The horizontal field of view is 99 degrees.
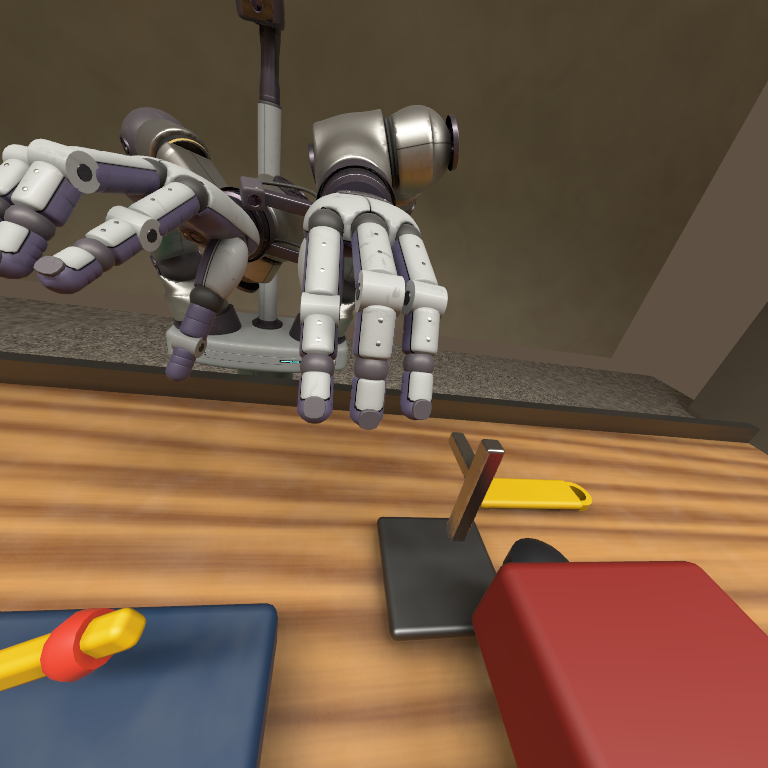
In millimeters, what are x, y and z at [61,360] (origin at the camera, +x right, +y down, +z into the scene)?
(-478, -35, 483)

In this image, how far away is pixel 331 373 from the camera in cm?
14.5

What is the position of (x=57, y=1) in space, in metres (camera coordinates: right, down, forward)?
(-2.221, -2.602, 2.218)

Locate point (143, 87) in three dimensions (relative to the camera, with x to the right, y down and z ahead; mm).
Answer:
(-1826, -2251, 2475)

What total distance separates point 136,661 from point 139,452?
29.0 cm

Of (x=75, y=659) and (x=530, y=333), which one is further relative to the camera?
(x=530, y=333)

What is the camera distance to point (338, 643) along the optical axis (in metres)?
0.273

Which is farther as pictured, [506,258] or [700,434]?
[506,258]

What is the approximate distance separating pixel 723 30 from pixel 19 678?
16.403ft

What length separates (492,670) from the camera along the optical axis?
22.8 centimetres

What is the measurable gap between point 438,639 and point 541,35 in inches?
156.70

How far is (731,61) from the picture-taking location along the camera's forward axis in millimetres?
2834

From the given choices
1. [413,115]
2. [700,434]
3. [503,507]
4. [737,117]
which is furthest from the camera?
[737,117]

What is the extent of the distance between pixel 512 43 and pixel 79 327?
4025 mm

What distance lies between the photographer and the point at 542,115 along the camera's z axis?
9.394 ft

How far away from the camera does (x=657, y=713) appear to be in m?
0.171

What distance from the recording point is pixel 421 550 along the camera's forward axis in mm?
339

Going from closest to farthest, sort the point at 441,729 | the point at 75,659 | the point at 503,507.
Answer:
the point at 75,659
the point at 441,729
the point at 503,507

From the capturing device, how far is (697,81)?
2.876 metres

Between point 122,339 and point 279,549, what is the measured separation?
279.0 cm

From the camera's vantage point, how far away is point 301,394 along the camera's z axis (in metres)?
0.138

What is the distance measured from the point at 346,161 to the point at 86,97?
372.0 cm

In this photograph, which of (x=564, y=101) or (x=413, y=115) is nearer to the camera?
(x=413, y=115)
